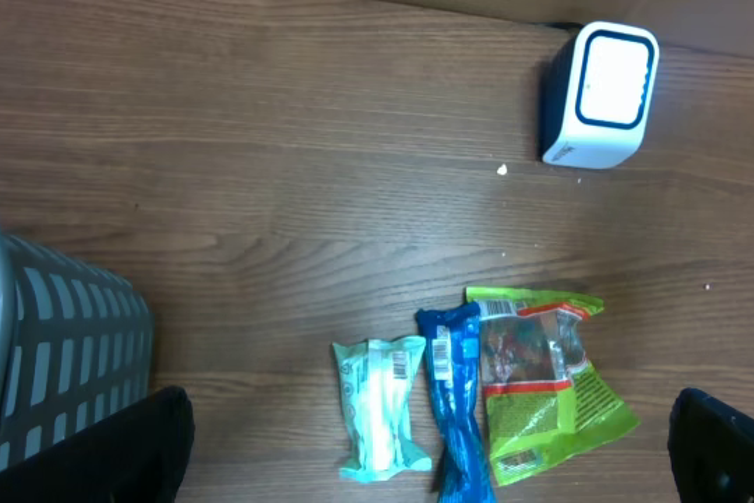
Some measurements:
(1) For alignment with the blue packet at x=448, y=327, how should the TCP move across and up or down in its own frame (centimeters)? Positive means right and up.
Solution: 2.2, -17.7
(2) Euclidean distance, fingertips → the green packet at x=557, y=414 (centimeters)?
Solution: 36.5
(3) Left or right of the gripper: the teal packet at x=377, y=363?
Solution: left
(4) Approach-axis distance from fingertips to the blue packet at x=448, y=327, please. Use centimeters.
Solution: 28.0
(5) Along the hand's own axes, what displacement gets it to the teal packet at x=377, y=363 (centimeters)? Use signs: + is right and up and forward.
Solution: -4.2, -19.1, 24.4
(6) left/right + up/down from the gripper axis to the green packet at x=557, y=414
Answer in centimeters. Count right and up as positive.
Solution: 12.3, -24.6
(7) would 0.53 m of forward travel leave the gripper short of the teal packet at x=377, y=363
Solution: no
